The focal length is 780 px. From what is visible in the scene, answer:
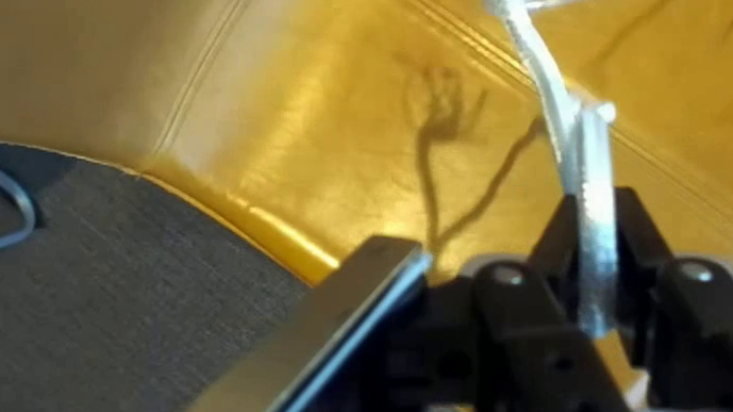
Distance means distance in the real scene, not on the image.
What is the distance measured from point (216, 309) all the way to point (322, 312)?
1.432m

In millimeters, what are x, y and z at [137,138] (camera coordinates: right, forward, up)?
(-151, 543, 46)

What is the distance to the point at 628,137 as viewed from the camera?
20.86 inches

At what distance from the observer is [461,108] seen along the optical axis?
0.545m

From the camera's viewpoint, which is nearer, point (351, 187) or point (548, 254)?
point (548, 254)

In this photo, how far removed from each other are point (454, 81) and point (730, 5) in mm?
193

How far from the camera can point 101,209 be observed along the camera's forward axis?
152.2cm

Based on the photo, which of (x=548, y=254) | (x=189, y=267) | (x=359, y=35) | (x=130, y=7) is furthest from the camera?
(x=189, y=267)

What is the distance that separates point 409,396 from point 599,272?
0.142 ft

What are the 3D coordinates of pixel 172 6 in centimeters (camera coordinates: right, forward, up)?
(-11.9, 49.8, 12.5)

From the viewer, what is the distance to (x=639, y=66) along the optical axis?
517 millimetres

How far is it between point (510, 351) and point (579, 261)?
0.104 ft

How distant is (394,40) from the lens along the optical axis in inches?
21.43

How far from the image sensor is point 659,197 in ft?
1.753

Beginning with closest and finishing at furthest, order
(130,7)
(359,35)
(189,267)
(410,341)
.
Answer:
(410,341) → (130,7) → (359,35) → (189,267)

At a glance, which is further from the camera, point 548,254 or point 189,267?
point 189,267

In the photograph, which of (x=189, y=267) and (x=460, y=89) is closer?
(x=460, y=89)

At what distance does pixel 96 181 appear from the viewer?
4.970ft

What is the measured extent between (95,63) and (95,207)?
1107 mm

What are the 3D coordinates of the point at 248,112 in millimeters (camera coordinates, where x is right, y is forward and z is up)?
(-82, 564, 67)

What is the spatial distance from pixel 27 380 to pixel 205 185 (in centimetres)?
121.7

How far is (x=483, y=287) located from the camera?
0.122m

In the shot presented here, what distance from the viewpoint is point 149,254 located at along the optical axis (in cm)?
152.0
